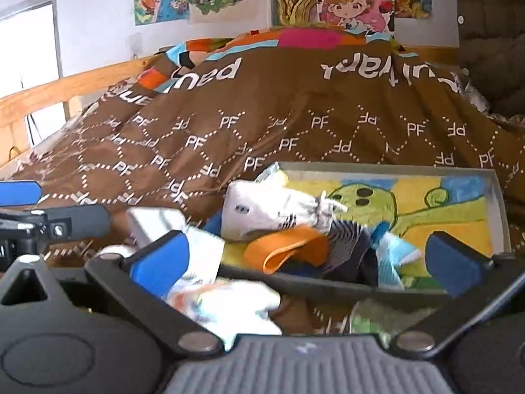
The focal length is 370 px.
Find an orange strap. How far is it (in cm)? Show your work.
Position in the image: (301, 242)
Opposite edges: (243, 256), (327, 242)
Size in the image = √((327 - 243)² + (256 - 242)²) = 85 px
Actual size ≈ 9.4 cm
Distance = focal length · actual size / size in the image = 370 · 9.4 / 85 = 40.9 cm
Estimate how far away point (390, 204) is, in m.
0.502
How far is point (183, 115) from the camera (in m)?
0.711
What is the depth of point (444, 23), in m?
1.081
